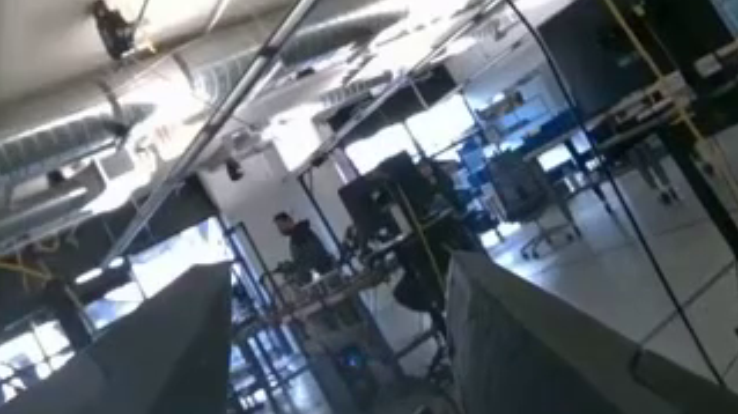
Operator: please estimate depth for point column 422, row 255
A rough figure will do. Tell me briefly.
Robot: Looks like 4.6 m.
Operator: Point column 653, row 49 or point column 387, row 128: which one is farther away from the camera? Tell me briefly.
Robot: I'd go with point column 387, row 128.
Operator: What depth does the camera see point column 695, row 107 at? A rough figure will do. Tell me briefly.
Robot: Estimated at 2.5 m.
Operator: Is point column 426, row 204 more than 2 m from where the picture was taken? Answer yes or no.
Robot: yes
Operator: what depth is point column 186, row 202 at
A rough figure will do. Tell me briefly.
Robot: Around 5.5 m.
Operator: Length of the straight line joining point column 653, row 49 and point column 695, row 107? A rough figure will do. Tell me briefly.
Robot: Estimated: 0.2 m.
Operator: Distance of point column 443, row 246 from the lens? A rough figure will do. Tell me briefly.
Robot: Close to 4.6 m.
